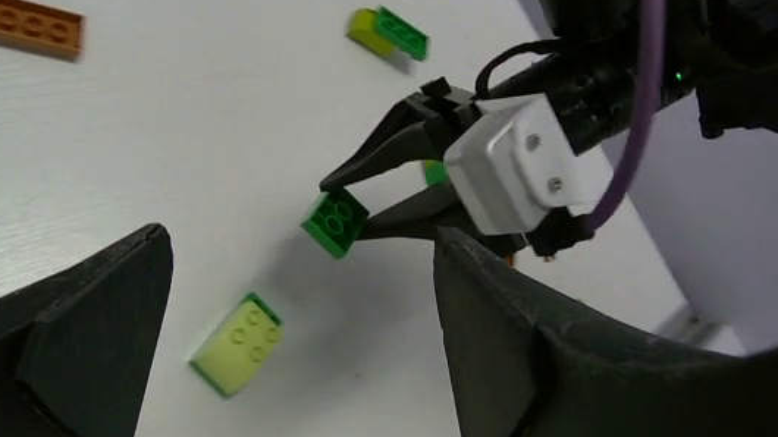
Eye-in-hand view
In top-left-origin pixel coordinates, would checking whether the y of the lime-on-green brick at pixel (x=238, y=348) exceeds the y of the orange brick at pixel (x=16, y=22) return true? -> Yes
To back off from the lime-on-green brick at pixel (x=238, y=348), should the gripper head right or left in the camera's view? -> Right
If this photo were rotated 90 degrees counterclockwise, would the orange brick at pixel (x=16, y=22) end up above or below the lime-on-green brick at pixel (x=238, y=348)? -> Below
